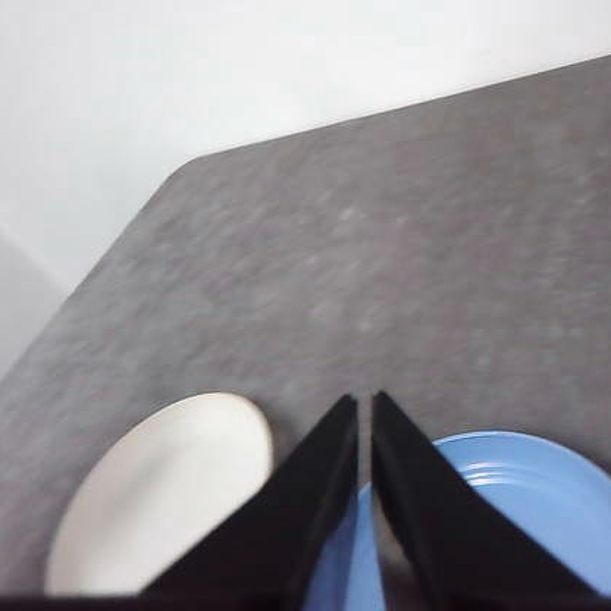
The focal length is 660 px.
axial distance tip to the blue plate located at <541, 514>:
19.6 centimetres
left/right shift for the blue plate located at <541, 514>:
Right by 10.2 centimetres
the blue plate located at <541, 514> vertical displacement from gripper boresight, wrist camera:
Down by 20.2 centimetres
